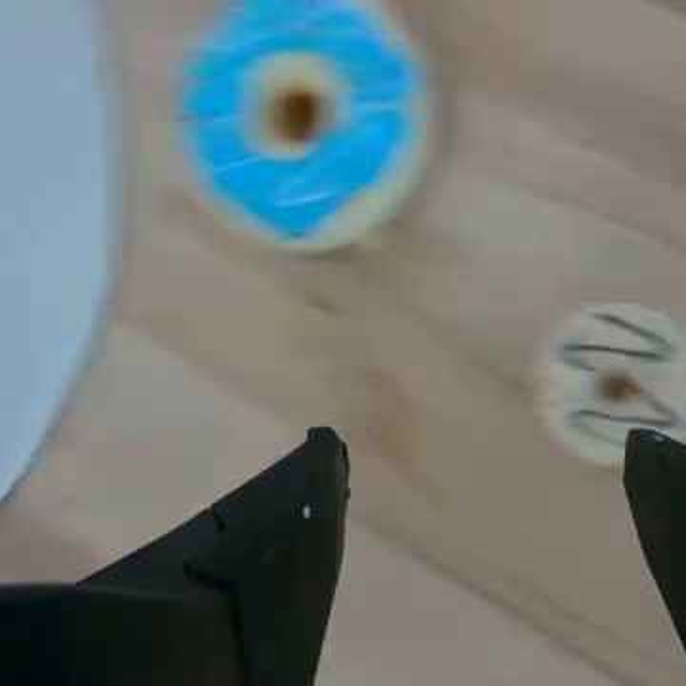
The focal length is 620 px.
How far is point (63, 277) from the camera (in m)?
0.239
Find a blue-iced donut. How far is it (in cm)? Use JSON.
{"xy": [309, 191], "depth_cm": 18.5}
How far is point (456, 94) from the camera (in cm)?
20.1
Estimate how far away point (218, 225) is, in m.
0.225
